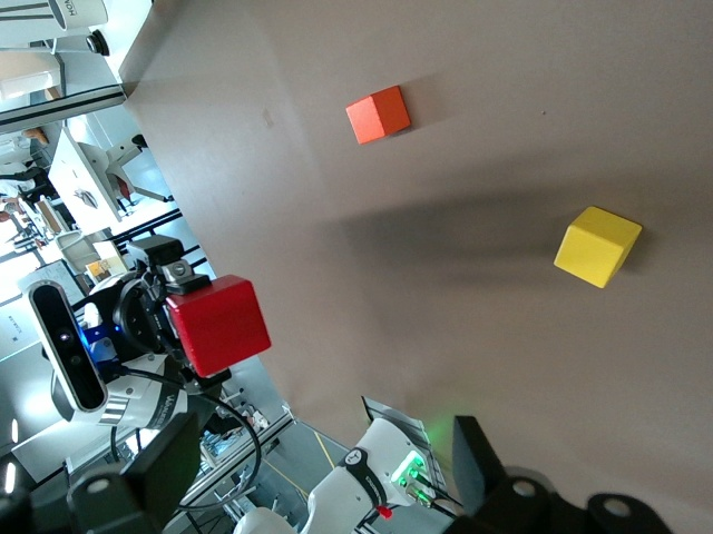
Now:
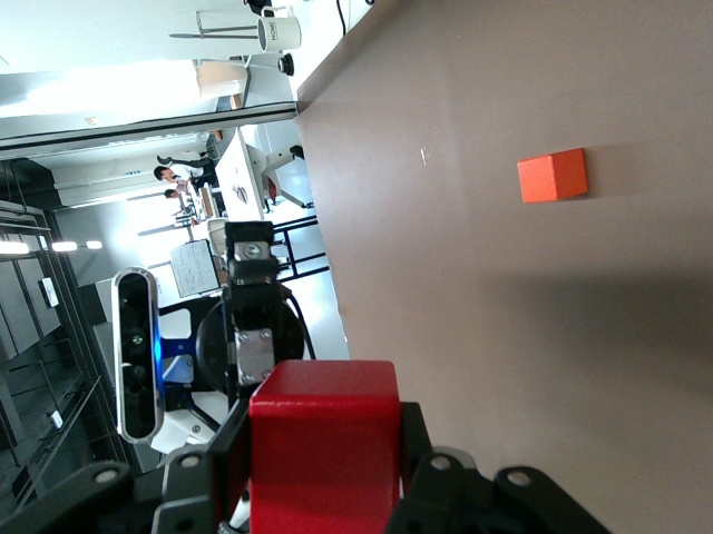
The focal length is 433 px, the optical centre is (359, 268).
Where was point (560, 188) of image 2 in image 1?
[387, 124]
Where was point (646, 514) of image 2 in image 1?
[513, 385]
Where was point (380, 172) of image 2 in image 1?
[228, 144]
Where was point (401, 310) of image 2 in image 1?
[283, 276]
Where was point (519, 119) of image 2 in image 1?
[340, 67]
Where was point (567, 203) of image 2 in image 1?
[396, 137]
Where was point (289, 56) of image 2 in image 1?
[97, 33]
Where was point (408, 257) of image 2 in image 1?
[276, 223]
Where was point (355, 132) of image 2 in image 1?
[193, 107]
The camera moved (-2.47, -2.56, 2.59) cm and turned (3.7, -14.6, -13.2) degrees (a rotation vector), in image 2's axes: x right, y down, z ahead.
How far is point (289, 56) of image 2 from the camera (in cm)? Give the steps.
Same point in image 1: (97, 33)
Lens distortion: small
Without the rotation = (97, 33) rotated by (-3.7, 14.6, 13.2) degrees = (283, 53)
Parallax in x = 283 - 289 = -6 px, too small to triangulate
Depth by eye ≈ 128.3 cm
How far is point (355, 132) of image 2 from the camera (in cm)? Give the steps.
Same point in image 1: (193, 107)
Lens distortion: small
Without the rotation = (193, 107) rotated by (-3.7, 14.6, 13.2) degrees = (346, 126)
Parallax in x = 346 - 355 = -9 px, too small to triangulate
Depth by eye ≈ 100.2 cm
